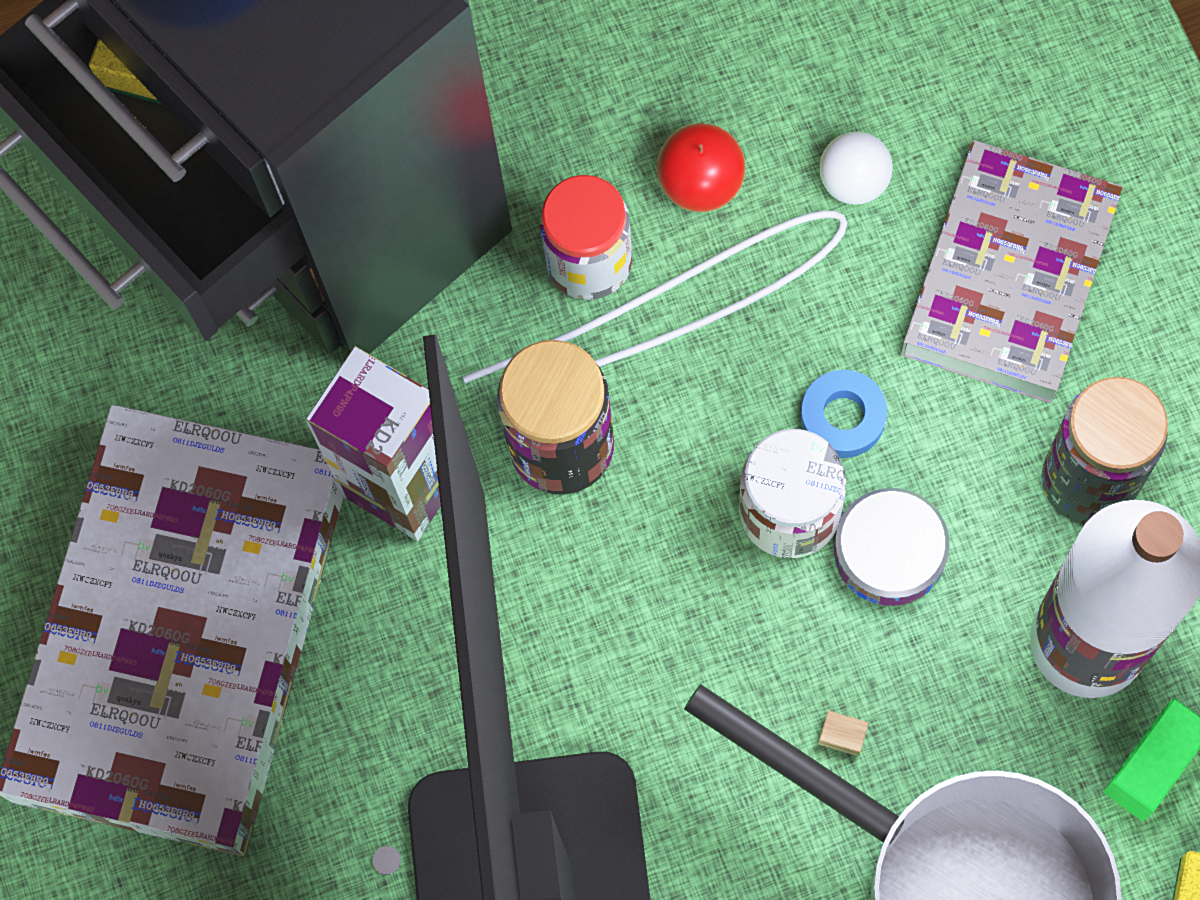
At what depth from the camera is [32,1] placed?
3019 millimetres

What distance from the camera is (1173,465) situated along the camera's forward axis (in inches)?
76.73

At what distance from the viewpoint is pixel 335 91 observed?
5.371 ft

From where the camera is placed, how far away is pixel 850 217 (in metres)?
2.017

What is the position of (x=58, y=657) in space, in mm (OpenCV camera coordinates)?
(-400, 153, 1885)

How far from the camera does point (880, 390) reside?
195.5 cm

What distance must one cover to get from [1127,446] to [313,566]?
1.981ft

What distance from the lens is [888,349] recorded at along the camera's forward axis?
198.5cm

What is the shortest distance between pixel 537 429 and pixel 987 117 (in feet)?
1.584

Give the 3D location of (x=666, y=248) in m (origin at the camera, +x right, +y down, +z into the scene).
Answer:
(0.053, -0.159, 2.016)

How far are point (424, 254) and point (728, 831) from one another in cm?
48.7

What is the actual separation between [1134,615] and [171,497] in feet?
2.362

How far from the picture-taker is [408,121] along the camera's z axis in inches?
67.63

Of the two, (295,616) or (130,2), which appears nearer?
(130,2)

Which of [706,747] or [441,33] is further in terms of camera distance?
[706,747]

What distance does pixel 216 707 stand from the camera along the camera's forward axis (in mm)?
1869
